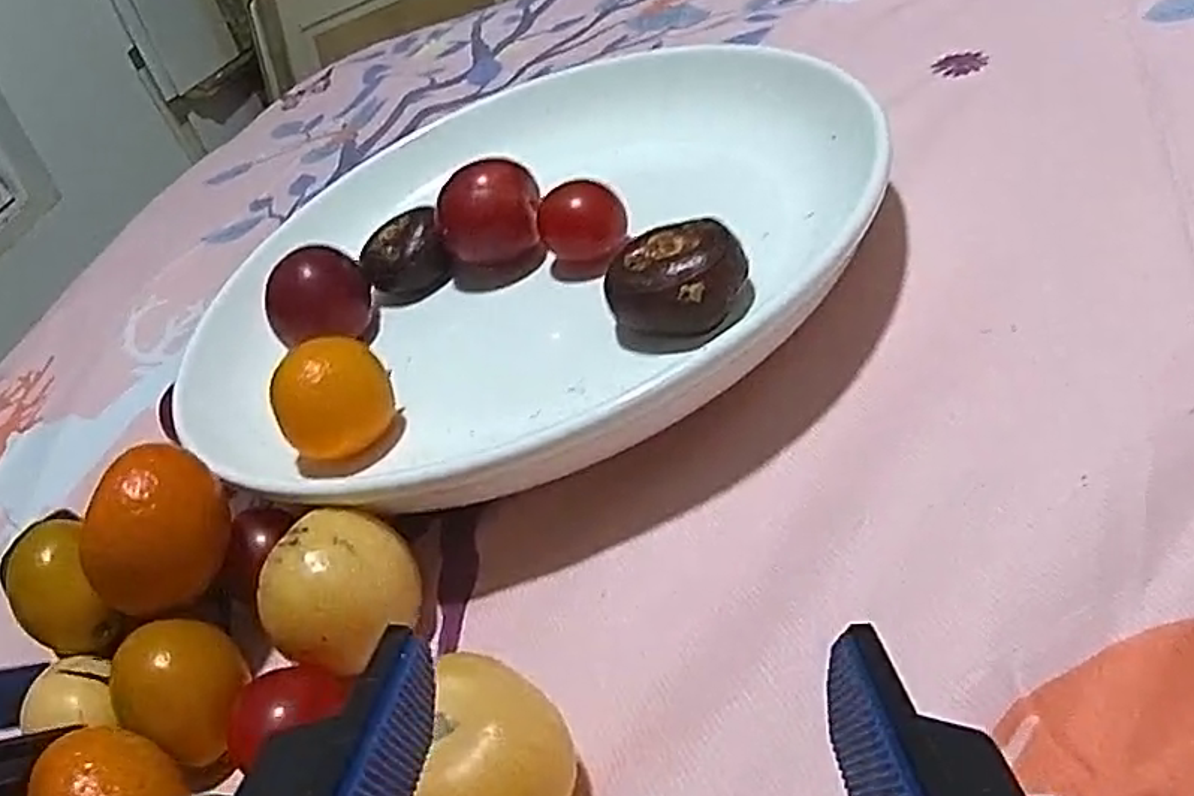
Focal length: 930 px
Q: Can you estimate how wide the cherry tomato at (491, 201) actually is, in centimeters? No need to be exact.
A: About 4 cm.
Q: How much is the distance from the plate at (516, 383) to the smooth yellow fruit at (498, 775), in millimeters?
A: About 142 mm.
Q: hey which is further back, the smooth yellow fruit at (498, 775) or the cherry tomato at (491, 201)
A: The cherry tomato.
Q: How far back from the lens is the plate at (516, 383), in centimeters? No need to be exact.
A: About 27 cm.
